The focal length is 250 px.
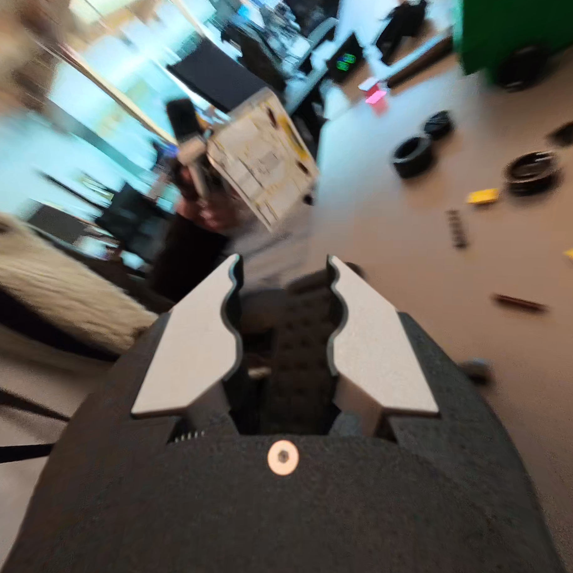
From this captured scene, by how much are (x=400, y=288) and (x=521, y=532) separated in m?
0.194

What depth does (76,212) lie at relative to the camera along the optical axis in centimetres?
381.9

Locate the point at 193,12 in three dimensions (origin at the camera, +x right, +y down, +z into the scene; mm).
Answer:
(-1700, -5045, 4602)

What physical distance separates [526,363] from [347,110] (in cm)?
51.2

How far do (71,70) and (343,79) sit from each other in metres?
6.271

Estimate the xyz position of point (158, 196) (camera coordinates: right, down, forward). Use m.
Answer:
(-1.392, -0.974, 2.742)

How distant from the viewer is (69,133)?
4412mm

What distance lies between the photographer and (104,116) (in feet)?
15.106

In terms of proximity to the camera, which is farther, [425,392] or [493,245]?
[493,245]

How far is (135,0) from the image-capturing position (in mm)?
4395

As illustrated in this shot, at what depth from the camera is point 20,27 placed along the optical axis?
3696 mm

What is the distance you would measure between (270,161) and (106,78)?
20.735ft

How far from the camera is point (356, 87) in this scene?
503 mm

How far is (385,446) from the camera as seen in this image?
51 mm

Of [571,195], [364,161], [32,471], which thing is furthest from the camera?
[364,161]

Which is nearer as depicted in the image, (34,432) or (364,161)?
(34,432)

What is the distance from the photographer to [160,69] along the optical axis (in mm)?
4828

